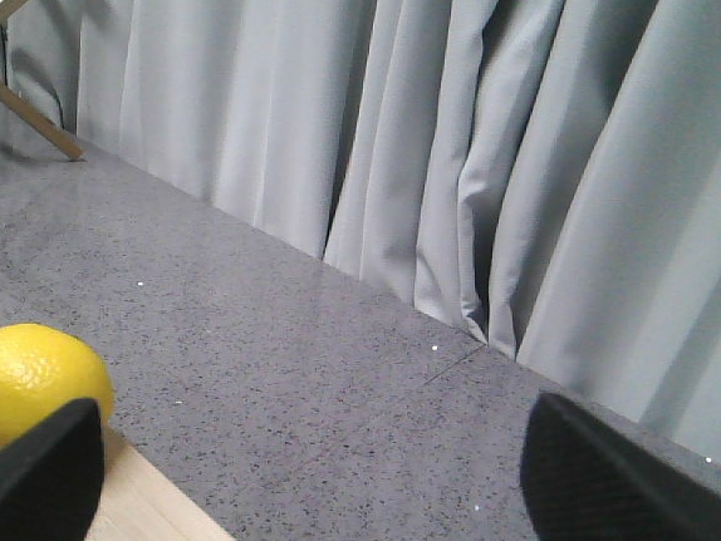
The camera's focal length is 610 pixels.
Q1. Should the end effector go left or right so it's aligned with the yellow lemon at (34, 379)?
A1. left

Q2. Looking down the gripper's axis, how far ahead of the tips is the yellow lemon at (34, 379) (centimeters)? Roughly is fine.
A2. about 16 cm

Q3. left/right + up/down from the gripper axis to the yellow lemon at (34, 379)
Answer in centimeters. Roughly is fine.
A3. left by 13 cm and down by 8 cm

